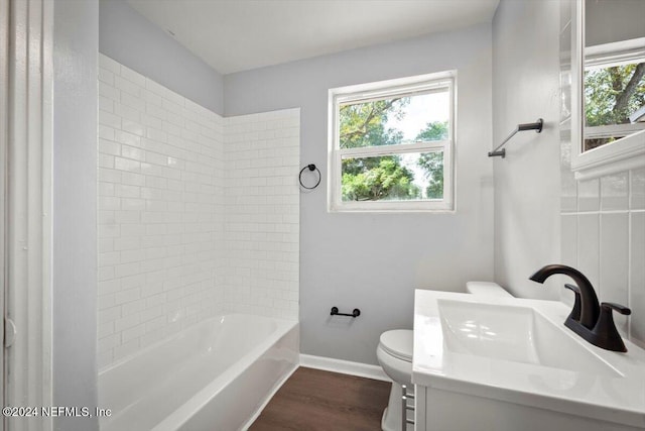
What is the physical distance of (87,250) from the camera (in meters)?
0.94

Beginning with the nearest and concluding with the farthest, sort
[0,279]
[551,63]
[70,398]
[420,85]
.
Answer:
[0,279] < [70,398] < [551,63] < [420,85]

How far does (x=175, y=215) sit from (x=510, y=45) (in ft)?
7.96

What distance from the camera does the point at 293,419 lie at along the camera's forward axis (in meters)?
1.63

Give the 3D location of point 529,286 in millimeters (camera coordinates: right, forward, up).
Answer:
(983, 1303, -335)

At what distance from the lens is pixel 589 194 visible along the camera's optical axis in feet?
2.78

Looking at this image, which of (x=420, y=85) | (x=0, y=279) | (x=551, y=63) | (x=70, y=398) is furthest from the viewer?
(x=420, y=85)

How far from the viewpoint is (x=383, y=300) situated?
6.82 ft

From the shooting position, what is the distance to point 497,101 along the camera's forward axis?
70.3 inches

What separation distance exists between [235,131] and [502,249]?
231 cm

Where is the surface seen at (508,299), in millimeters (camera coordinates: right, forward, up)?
(731, 1079, -329)

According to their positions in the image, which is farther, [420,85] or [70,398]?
[420,85]

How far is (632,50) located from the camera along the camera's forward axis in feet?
2.12

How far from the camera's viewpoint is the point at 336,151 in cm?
231

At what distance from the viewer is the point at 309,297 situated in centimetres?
227

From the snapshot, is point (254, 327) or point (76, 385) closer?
point (76, 385)

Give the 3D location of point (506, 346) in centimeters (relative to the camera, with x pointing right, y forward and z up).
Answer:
(61, 91, -43)

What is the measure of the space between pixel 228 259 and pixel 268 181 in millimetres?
821

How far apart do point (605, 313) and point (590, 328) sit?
75 millimetres

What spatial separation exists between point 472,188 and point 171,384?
96.3 inches

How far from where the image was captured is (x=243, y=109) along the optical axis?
2521mm

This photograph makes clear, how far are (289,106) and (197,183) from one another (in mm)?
1012

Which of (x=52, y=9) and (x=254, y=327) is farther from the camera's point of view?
(x=254, y=327)
